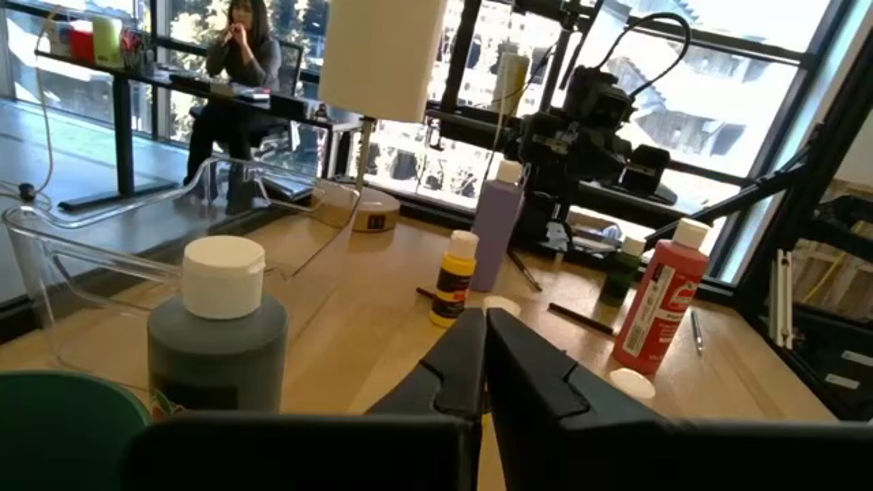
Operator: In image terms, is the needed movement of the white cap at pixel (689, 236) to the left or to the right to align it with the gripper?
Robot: left
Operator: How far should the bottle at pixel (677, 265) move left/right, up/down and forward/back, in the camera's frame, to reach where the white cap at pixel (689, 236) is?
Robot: 13 mm right, then 27 mm up, then 2 mm forward
